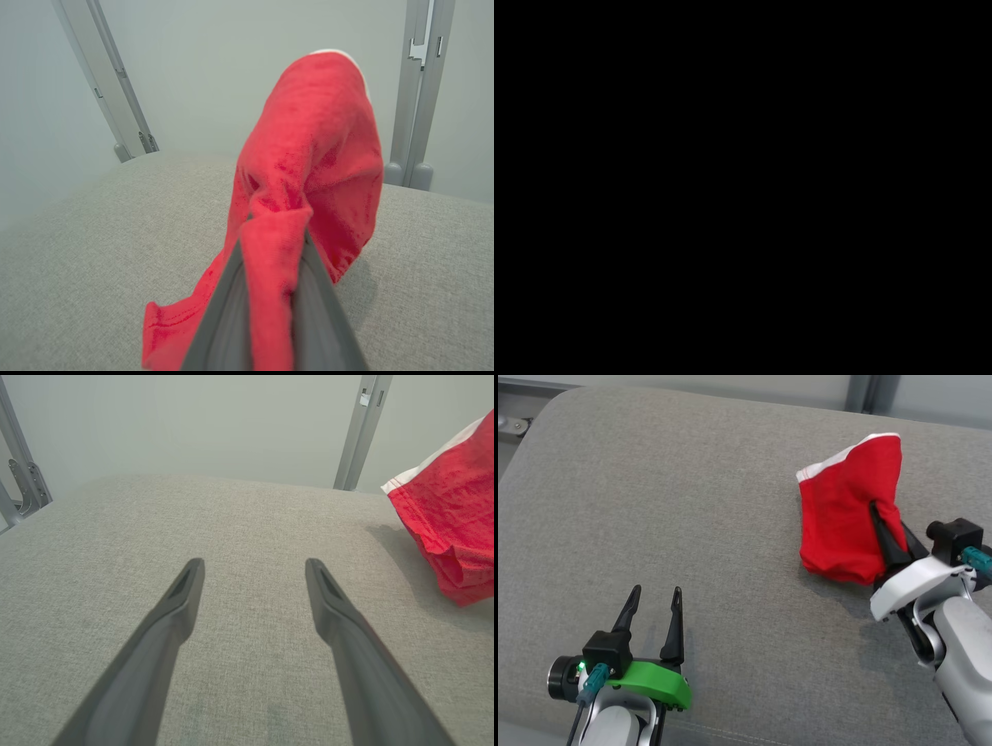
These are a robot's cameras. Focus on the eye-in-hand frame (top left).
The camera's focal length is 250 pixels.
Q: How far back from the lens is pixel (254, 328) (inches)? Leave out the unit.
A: 2.4
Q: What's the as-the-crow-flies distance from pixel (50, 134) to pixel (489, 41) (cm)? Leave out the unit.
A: 111.8
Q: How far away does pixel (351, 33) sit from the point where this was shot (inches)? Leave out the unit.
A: 19.5
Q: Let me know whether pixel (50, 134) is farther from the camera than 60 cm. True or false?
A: True
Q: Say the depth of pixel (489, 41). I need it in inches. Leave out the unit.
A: 15.2
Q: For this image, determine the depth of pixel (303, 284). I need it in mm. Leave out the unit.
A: 65
